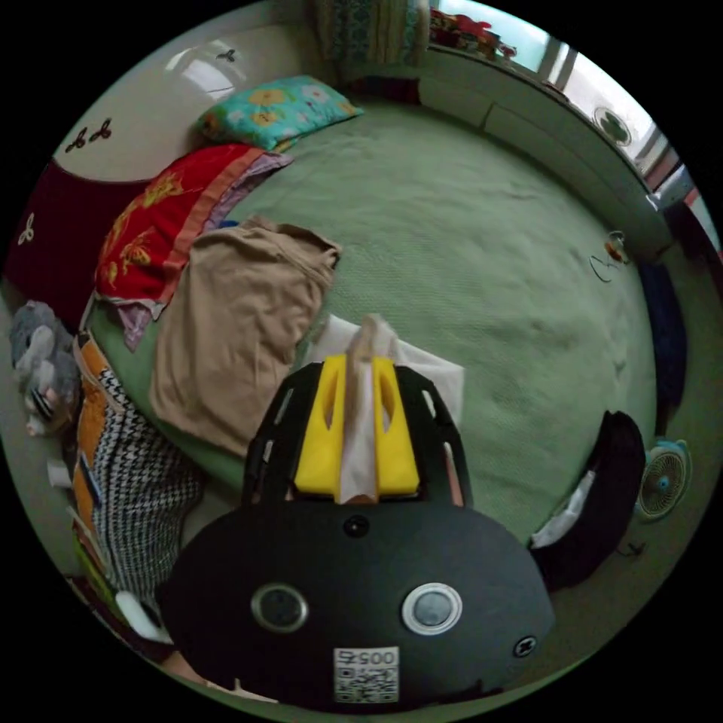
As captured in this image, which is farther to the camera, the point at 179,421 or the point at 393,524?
the point at 179,421

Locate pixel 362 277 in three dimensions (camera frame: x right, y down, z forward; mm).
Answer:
(-2, -159, 354)

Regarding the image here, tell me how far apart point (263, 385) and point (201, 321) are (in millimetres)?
145

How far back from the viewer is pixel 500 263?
37.4cm

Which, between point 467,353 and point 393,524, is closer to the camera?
point 393,524

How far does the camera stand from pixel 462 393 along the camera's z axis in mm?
327

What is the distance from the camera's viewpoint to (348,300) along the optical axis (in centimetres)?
34.6

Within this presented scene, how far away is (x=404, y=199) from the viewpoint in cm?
39.6

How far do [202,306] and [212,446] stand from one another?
25.1cm

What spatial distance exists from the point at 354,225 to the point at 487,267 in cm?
29.3

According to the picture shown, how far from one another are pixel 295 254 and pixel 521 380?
455 mm

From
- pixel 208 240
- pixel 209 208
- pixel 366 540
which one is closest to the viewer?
pixel 366 540

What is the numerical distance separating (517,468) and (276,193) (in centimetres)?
82.7

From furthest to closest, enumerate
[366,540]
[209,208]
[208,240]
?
[209,208] > [208,240] > [366,540]

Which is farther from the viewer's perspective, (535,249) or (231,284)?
(535,249)

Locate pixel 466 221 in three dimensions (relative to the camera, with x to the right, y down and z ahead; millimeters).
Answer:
(242, -341, 390)

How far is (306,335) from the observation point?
0.326 metres

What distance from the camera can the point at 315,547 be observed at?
0.129ft

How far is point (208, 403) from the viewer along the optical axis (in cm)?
27.1

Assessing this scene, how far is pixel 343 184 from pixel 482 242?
366 mm

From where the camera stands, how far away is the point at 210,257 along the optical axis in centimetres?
26.4

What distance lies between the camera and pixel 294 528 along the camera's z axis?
0.141ft

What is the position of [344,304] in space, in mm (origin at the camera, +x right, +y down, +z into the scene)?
(-32, -106, 344)
